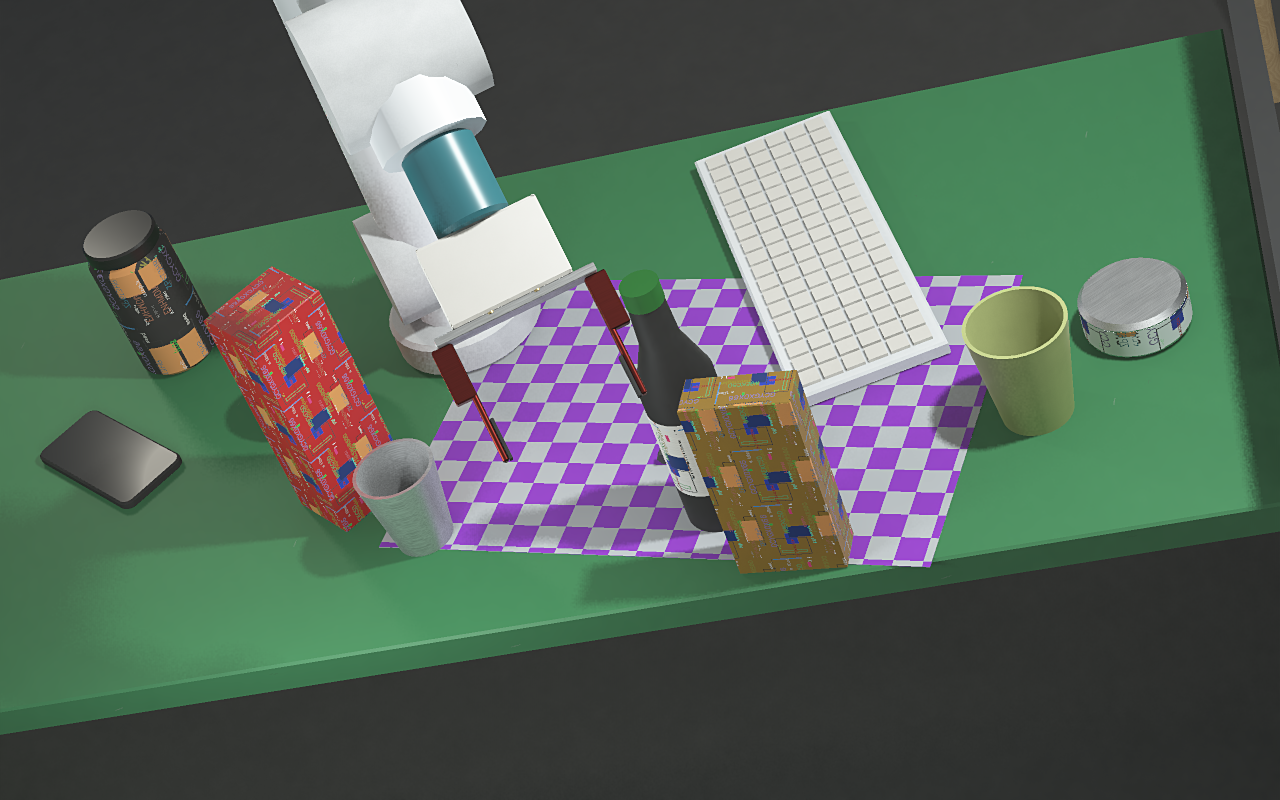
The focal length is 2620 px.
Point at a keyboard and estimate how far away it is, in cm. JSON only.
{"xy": [820, 259], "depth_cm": 220.2}
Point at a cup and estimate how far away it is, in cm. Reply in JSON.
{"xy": [1024, 357], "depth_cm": 192.5}
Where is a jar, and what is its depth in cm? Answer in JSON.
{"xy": [149, 292], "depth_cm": 231.3}
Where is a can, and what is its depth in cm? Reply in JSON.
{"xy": [1135, 307], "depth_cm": 201.2}
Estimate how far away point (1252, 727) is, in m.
2.498
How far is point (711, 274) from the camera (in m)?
2.255
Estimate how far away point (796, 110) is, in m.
3.453
